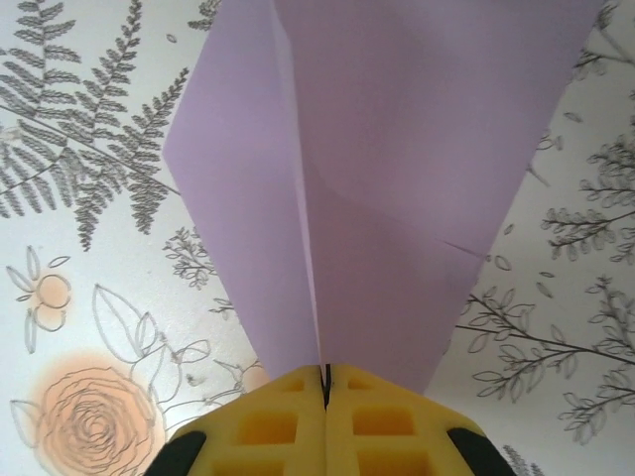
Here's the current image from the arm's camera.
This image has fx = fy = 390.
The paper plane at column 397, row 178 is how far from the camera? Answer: The distance from the camera to the paper plane at column 397, row 178 is 11.0 cm.
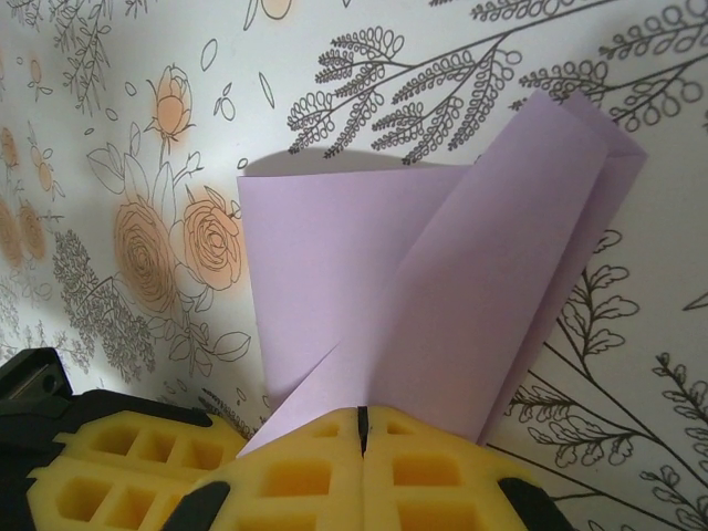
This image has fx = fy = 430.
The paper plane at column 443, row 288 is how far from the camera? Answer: The distance from the camera to the paper plane at column 443, row 288 is 7.8 cm.
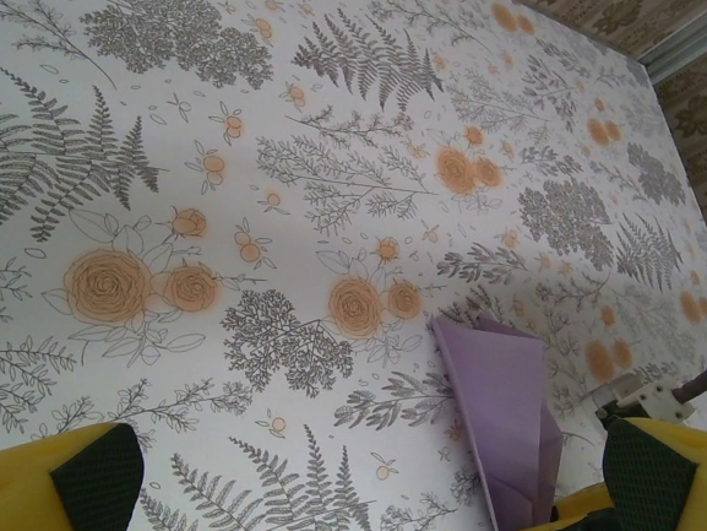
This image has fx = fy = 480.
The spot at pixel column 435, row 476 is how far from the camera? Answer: The distance from the camera to the spot at pixel column 435, row 476 is 30.6 cm.
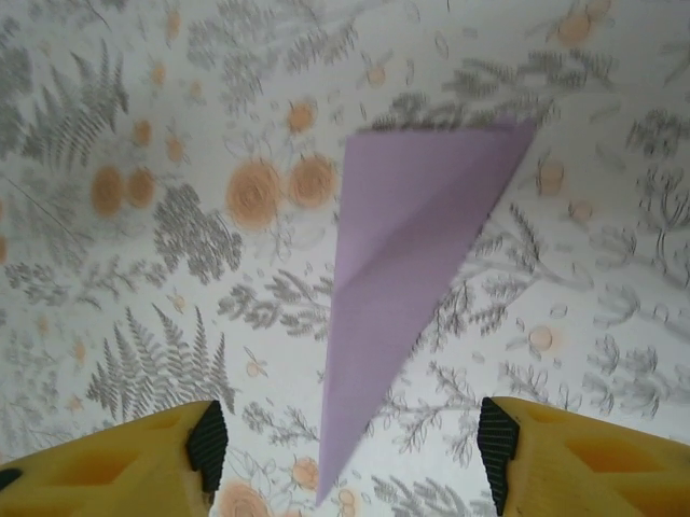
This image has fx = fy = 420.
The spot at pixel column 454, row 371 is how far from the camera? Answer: The distance from the camera to the spot at pixel column 454, row 371 is 19.4 cm.
